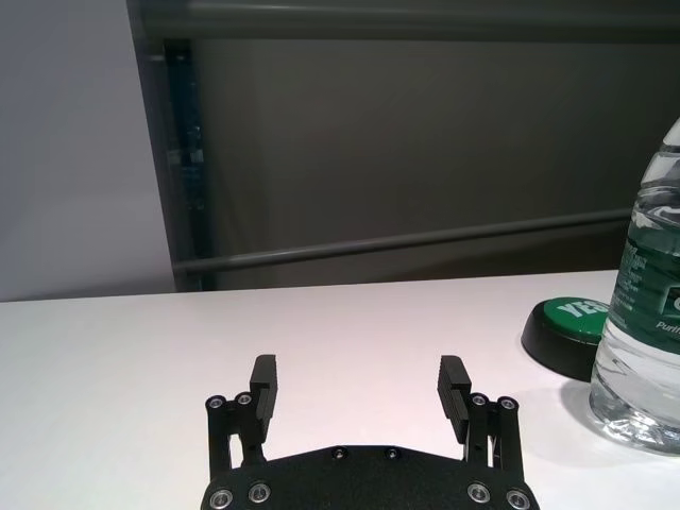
1. Camera-to-point at 275,184 range?
87.3 centimeters
2. Which has the larger distance to the camera, the point at 160,62 or the point at 163,415?
The point at 160,62
3. Depth estimate for the point at 367,231, please.
95.7 centimeters
4. What depth does the camera see the point at 621,391 at?
25.6 centimeters
5. depth of the point at 174,270
51.8 centimeters
6. In this picture, how far from the camera is the point at 30,157?
42.6 centimeters
